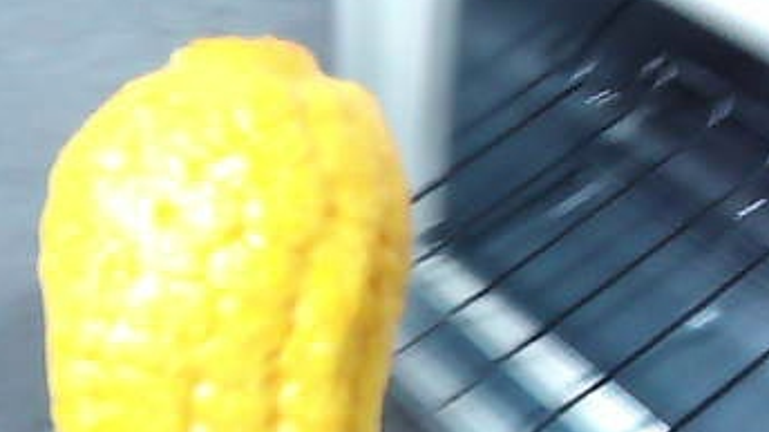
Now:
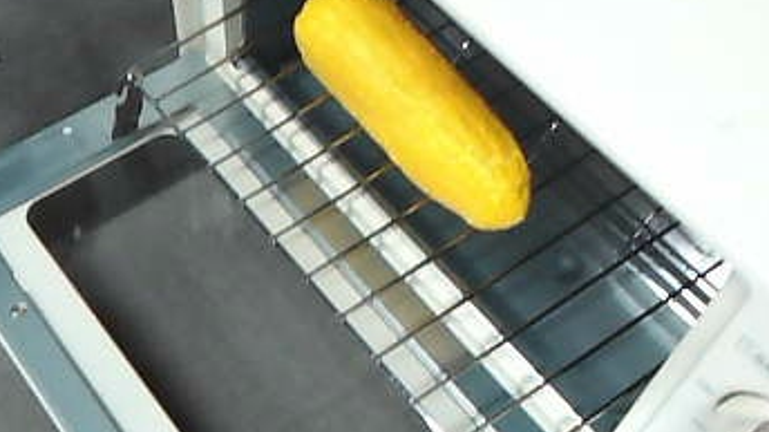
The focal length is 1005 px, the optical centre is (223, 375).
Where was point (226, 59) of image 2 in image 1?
[429, 256]
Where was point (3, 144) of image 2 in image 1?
hidden
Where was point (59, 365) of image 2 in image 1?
out of view
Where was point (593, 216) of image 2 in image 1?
out of view
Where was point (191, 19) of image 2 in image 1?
hidden
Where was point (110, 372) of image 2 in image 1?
out of view
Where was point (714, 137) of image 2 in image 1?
out of view
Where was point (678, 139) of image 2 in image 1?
out of view
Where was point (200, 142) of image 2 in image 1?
hidden
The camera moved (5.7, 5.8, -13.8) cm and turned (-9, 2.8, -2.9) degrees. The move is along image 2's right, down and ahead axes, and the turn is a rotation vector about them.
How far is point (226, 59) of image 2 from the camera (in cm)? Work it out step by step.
Same point in image 1: (429, 256)
Lens distortion: small
Corrected for the turn = (429, 256) rotated by (9, -2.8, 2.9) degrees = (394, 103)
Disparity in x = 394 - 226 = 168 px
Pixels from centre = 394 - 223 = 171 px
Depth = (focal length * move right - pixels from centre * move ahead) / disparity = (1005 * 5.7 - 171 * (-13.8)) / 168 = (5728.5 - (-2359.8)) / 168 = 8088.3 / 168 = 48.1 cm
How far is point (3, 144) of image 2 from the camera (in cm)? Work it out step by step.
Same point in image 1: hidden, so can't triangulate
Depth: about 54.3 cm
